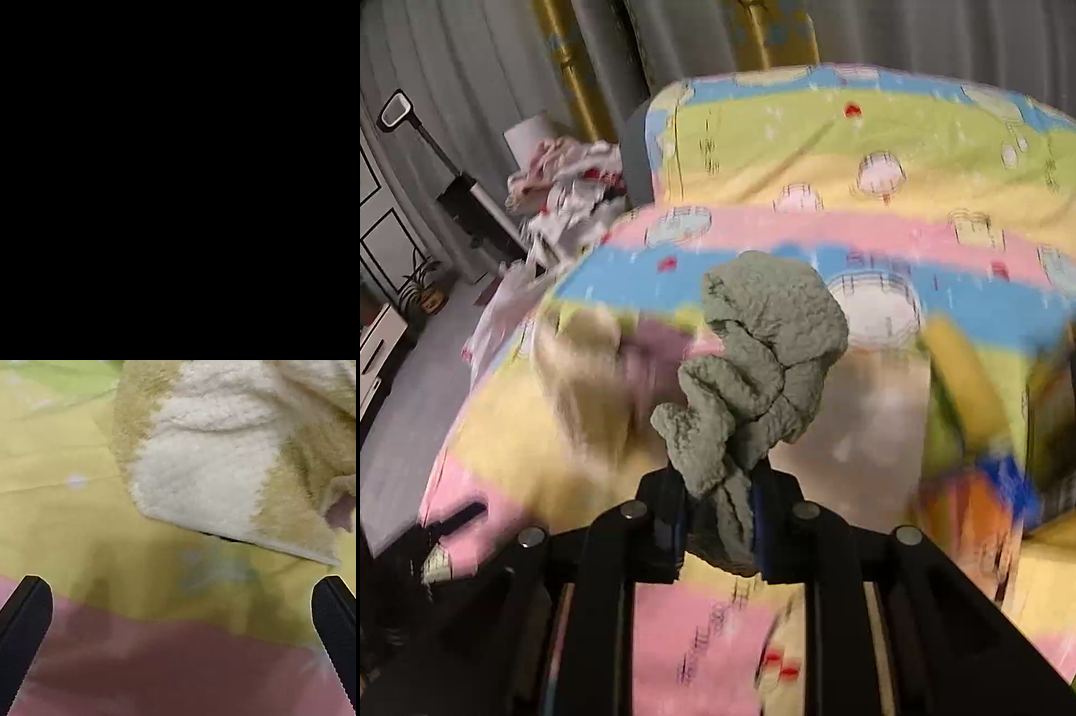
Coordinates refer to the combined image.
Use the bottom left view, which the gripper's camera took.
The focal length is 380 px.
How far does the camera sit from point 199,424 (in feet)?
0.625

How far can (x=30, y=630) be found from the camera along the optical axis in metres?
0.097

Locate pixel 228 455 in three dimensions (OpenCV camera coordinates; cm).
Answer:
(2.8, -4.5, 20.5)

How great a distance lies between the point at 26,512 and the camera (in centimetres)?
17.8

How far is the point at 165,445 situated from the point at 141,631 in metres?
0.096

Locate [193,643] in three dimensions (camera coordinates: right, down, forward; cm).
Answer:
(0.7, 4.8, 16.8)

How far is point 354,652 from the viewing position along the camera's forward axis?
0.086 meters

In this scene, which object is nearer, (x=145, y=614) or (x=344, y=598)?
(x=344, y=598)

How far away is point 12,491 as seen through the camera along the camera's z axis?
18.0cm

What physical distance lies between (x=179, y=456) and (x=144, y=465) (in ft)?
0.063

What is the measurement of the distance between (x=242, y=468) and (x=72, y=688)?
141 millimetres

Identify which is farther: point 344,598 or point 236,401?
point 236,401

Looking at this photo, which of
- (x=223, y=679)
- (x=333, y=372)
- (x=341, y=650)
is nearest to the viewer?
(x=341, y=650)

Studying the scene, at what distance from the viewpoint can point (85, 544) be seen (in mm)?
179

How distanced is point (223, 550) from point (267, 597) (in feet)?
0.108

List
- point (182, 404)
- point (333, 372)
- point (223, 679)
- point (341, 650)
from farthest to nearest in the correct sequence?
point (182, 404) → point (223, 679) → point (333, 372) → point (341, 650)

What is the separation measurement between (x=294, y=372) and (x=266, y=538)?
0.087 metres

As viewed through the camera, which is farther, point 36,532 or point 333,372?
point 36,532

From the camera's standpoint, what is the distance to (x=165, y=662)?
0.528 ft

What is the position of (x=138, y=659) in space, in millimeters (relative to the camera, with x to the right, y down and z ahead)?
(-17, 52, 159)

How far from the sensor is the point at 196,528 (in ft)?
0.646

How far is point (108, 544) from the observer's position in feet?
0.596

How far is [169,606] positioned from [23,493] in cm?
9.0
